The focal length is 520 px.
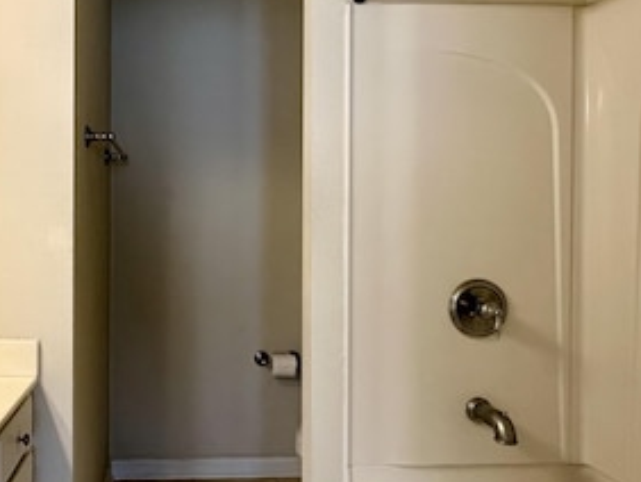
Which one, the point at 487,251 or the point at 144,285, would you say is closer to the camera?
the point at 487,251

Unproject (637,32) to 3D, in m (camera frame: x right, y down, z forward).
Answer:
(0.82, -0.58, 1.64)

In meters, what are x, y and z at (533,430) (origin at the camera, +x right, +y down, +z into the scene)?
(0.59, 0.56, 1.77)

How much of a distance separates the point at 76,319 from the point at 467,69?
54.6 inches

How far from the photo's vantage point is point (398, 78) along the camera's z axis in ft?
5.34

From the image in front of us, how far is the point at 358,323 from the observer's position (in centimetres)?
162

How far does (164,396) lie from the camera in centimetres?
243

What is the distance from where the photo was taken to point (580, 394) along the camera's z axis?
1.81 meters

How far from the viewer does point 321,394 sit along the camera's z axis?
160 cm

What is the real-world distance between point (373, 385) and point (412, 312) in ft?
0.81

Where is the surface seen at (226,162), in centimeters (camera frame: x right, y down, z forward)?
(-49, -39, 247)

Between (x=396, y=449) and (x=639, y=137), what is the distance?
1.11 meters

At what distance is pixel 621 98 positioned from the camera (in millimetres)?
1701

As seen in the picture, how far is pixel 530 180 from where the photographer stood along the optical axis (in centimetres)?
176

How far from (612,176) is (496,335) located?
57cm

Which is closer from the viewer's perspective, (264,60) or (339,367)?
(339,367)

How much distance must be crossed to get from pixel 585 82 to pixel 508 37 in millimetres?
278

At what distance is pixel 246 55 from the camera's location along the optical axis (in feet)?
8.13

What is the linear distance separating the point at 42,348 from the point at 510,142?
152cm

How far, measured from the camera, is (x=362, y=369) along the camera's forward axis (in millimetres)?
1625

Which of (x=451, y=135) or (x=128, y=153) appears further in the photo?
(x=128, y=153)
